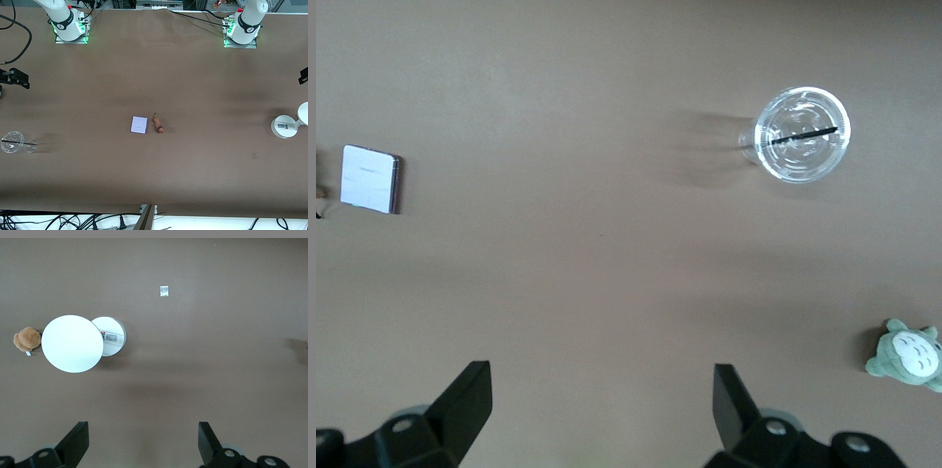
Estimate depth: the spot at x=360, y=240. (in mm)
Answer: 578 mm
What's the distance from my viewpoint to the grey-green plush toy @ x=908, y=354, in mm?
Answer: 526 mm
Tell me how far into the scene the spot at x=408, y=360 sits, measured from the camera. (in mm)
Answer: 618 mm
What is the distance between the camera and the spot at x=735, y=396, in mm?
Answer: 121 mm
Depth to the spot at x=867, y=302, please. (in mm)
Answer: 575 mm
